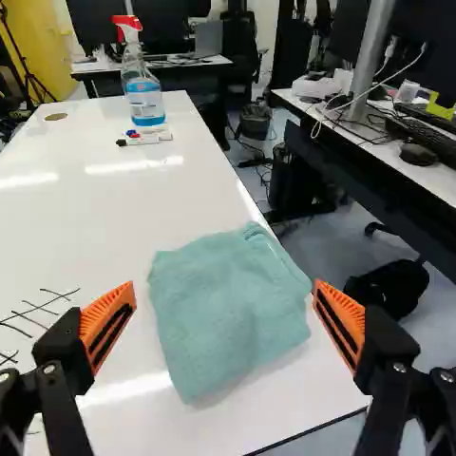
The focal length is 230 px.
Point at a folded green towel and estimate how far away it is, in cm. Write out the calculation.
Location: (227, 309)
Endpoints: (209, 235), (254, 370)
Span in the image = sqrt((254 - 209)^2 + (370 - 235)^2) = 142 px
True span ≈ 17.1 cm
Distance = focal length * true span / span in the image = 230 * 17.1 / 142 = 27.7 cm
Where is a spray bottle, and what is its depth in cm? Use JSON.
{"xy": [143, 81], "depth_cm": 66.5}
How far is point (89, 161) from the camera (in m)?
0.578
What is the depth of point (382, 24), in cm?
54.0
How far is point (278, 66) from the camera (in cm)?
291.8
